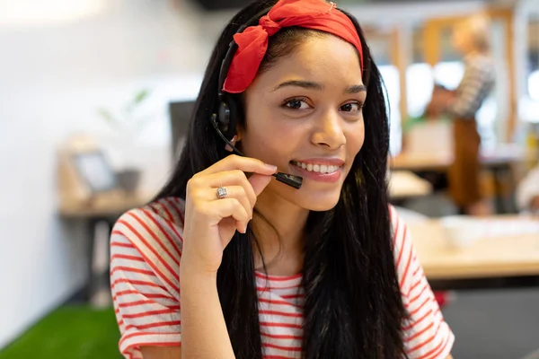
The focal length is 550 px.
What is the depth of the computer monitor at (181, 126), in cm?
222.9
